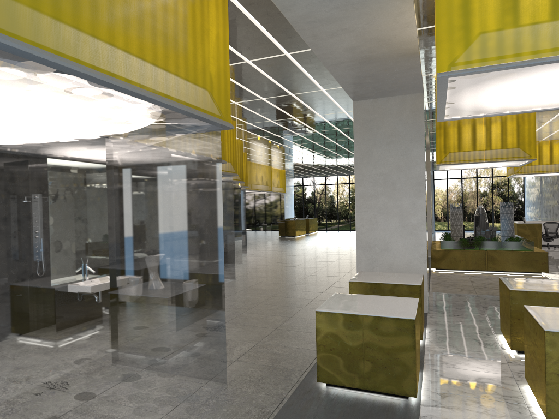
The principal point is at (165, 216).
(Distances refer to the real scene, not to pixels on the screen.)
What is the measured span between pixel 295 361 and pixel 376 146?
6.57 m

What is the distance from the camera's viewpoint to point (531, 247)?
1714cm

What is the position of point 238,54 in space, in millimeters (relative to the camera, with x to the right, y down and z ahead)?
(1557, -3447, 9921)

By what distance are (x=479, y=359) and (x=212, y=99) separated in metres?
6.34

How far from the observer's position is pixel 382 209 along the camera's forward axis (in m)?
11.8

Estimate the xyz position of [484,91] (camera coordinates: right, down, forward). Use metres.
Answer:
(4.27, -1.68, 6.25)

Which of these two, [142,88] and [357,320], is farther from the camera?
[357,320]

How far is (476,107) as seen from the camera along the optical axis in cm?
727

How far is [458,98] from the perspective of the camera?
664 centimetres

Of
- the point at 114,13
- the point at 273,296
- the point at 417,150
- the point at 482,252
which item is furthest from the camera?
the point at 482,252

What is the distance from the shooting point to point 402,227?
11.6 metres

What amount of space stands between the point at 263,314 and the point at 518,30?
804 cm

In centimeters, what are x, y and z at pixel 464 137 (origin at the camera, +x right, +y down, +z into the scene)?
(1123, -299, 1751)

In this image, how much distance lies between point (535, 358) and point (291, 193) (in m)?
46.0

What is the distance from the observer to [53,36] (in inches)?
149

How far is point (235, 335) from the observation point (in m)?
9.75

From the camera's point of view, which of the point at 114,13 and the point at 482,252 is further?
the point at 482,252

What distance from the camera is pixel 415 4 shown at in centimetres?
676

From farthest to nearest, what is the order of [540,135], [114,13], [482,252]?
[540,135] → [482,252] → [114,13]

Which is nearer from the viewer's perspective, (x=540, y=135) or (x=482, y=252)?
(x=482, y=252)

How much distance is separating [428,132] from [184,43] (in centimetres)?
1671

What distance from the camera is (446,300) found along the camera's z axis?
501 inches

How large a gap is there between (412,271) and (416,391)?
6115mm
